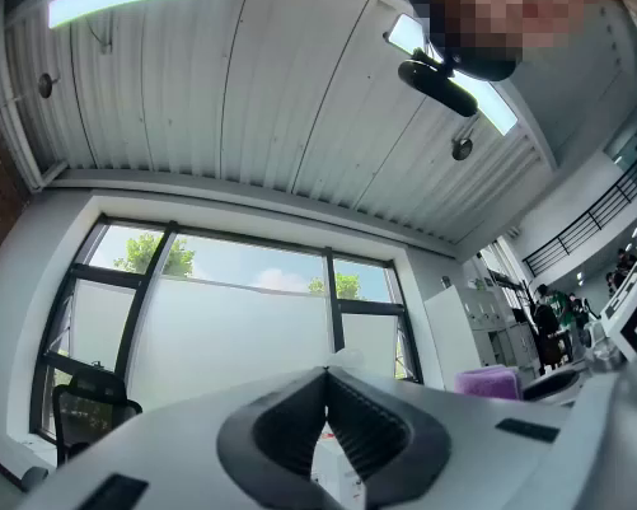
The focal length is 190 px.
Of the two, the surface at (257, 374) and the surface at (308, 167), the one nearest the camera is the surface at (257, 374).
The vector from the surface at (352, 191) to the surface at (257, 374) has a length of 1.89 metres.
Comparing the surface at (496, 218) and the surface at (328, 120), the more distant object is the surface at (496, 218).
